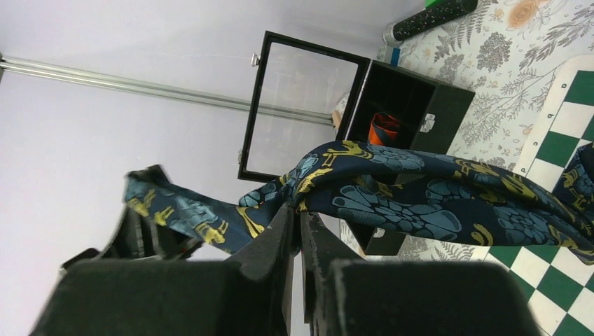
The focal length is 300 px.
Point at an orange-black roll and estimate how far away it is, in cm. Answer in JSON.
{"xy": [384, 130], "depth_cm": 59.6}
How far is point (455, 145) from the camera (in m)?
0.522
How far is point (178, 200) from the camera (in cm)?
22.8
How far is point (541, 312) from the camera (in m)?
0.365
